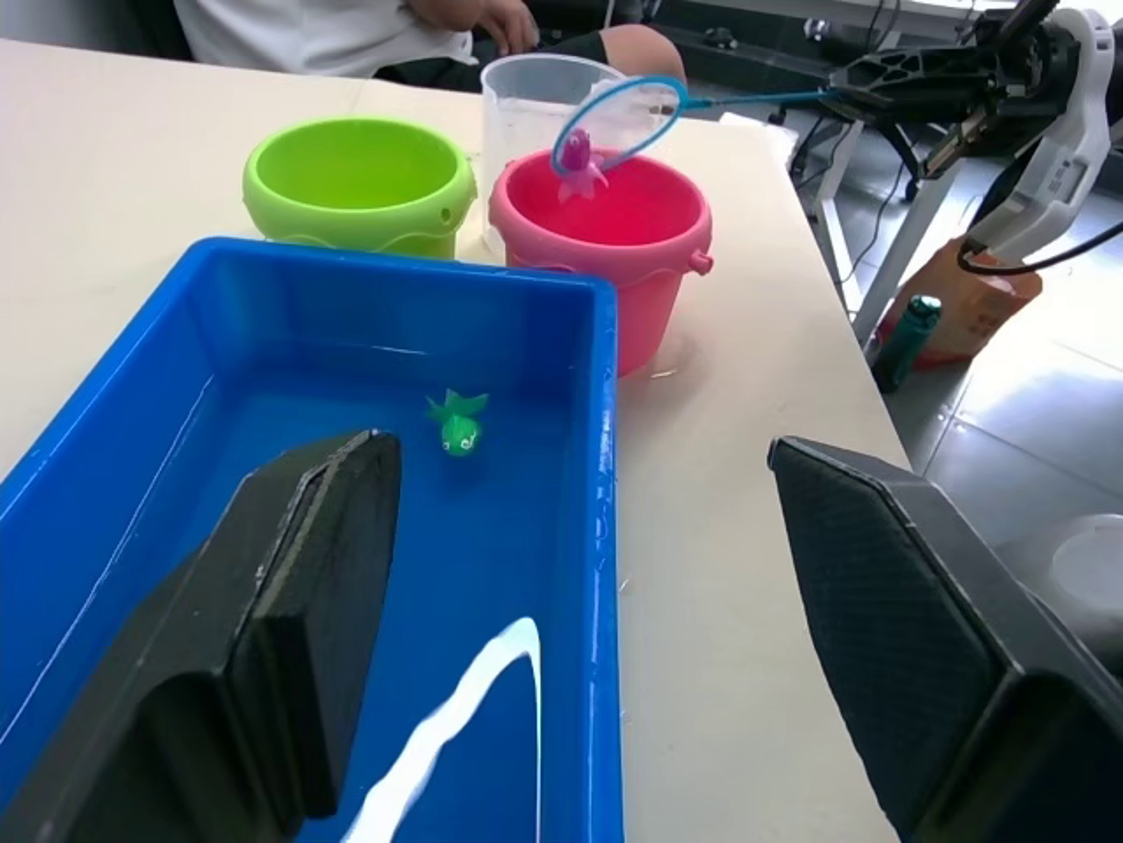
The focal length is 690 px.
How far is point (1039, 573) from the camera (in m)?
0.40
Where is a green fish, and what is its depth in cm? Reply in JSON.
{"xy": [462, 431], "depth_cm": 30.9}
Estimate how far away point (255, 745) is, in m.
0.06
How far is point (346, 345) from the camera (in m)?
0.33
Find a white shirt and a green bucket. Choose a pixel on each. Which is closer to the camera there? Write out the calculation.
White shirt: pixel (293, 36), depth ≈ 100.6 cm
Green bucket: pixel (353, 183), depth ≈ 39.1 cm
Comparison: 39.1 < 100.6
Closer: green bucket
